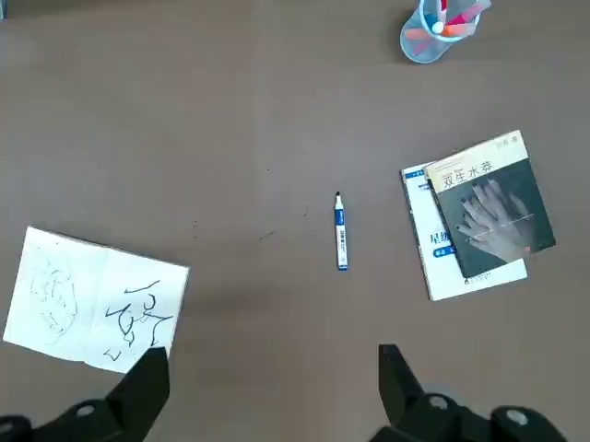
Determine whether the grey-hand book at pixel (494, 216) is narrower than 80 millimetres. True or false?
False

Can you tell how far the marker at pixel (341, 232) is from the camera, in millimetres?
About 617 millimetres from the camera.

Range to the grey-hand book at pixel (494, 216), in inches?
Around 23.7 inches.

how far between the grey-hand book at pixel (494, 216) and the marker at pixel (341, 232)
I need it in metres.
Roughly 0.260 metres in a straight line.

